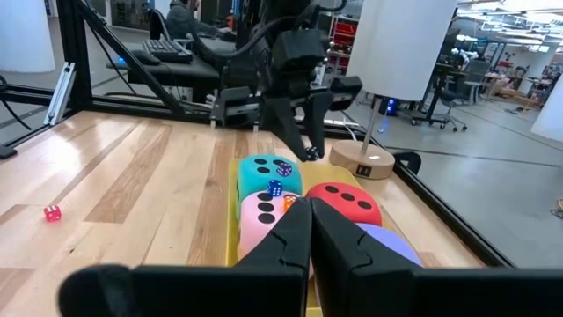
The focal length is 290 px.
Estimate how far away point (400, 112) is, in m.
4.691
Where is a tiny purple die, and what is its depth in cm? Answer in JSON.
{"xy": [274, 184], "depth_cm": 32.6}
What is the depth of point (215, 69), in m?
1.060
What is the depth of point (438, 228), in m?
0.468
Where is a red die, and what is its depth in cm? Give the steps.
Pixel: (348, 199)
Opposite edges: (318, 184), (381, 218)
Apparent size = √((381 - 318)² + (218 - 184)²) = 72 px
True size ≈ 8.2 cm
Distance = focal length × true size / apparent size = 290 × 8.2 / 72 = 33.0 cm
